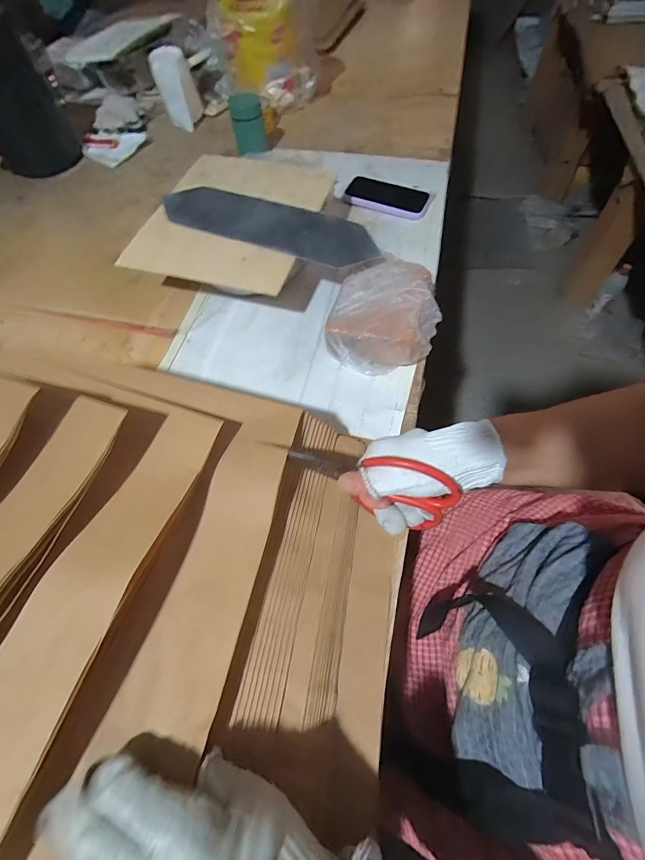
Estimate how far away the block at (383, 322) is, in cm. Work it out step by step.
Edge pixels: (382, 258), (382, 374)
Physical size across the line of sight: about 15.7 cm
Apparent size = 374 - 258 = 116 px
Focal length: about 370 px
Depth = focal length * physical size / apparent size = 370 * 15.7 / 116 = 50.1 cm
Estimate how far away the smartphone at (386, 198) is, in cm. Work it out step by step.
Edge pixels: (346, 188), (427, 208)
Physical size across the line of sight: about 15.2 cm
Apparent size = sqrt((427 - 346)^2 + (208 - 188)^2) = 83 px
Depth = focal length * physical size / apparent size = 370 * 15.2 / 83 = 67.8 cm
